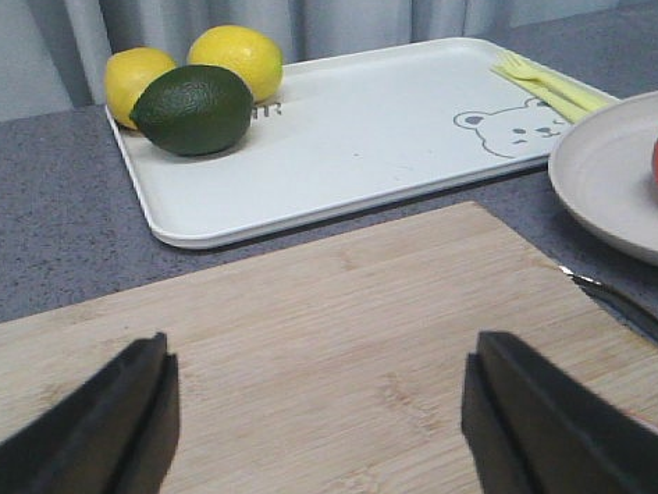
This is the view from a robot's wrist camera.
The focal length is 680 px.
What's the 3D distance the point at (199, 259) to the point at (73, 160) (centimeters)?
~18.4 cm
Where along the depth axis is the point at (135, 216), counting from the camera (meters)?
0.442 m, roughly.
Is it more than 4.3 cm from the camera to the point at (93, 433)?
yes
